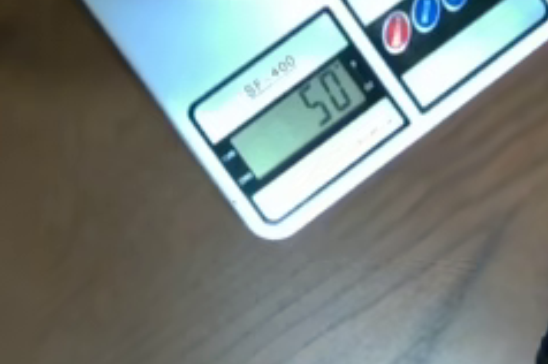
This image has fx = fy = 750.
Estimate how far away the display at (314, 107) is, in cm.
28.5
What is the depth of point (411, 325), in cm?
29.1
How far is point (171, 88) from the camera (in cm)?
28.1
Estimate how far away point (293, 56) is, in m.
0.28
